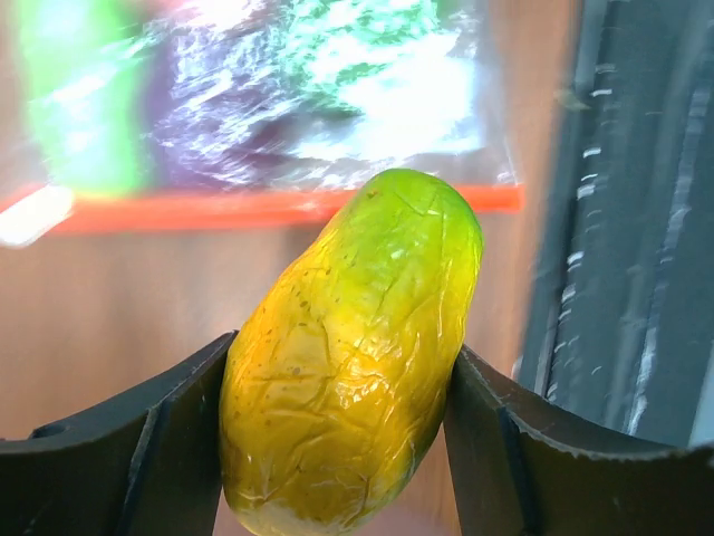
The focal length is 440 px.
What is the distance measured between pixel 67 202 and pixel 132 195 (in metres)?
0.036

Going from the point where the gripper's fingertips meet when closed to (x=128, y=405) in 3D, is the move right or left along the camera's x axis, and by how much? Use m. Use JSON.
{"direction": "left", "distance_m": 0.038}

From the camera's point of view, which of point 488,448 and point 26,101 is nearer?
point 488,448

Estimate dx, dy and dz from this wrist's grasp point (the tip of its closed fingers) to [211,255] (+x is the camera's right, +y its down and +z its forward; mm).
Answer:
(-83, -34, 110)

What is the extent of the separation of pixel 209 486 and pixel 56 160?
0.221 metres

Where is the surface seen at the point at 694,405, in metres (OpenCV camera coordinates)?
(0.234, 0.095, 0.304)

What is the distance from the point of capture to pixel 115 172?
9.59 inches

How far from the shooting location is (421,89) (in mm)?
249

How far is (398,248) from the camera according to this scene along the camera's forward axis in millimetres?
107

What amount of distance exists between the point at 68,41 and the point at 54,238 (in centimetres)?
10.7

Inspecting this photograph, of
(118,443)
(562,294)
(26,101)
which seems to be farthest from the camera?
(562,294)

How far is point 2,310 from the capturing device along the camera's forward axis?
254 mm

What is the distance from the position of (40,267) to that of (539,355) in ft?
1.035

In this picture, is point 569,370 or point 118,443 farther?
point 569,370

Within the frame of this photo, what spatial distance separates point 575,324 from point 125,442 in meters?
0.282

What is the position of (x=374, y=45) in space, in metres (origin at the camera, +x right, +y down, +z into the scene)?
(0.006, -0.126, 0.241)

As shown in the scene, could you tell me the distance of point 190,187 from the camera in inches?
9.80

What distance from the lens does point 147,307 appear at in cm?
26.2

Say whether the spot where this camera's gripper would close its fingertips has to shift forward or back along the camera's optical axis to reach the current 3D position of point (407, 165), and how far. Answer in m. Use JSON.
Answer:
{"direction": "forward", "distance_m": 0.109}

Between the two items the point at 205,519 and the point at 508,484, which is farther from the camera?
the point at 205,519

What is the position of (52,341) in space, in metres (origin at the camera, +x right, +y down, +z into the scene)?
(-0.189, 0.042, 0.261)

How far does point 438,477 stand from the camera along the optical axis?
0.305 meters

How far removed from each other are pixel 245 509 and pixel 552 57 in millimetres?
273

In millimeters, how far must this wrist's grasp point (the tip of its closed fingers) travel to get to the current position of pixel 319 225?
125

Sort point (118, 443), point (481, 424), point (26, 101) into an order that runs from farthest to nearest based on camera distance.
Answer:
1. point (26, 101)
2. point (481, 424)
3. point (118, 443)

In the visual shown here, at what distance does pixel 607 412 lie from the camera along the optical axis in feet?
0.993

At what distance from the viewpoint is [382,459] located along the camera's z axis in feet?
0.311
